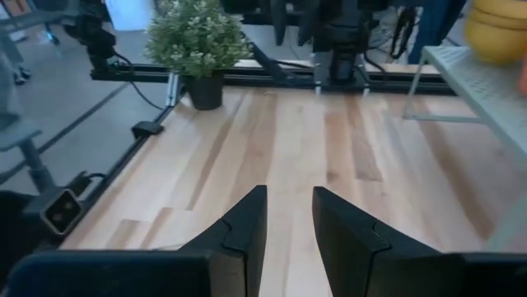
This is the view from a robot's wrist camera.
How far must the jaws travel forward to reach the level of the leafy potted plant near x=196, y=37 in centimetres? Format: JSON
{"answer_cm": 37.9}
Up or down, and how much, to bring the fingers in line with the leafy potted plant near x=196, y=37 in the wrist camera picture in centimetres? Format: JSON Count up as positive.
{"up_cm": 7.7}
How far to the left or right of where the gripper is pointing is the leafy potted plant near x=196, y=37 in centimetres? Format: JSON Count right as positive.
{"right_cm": -12.3}
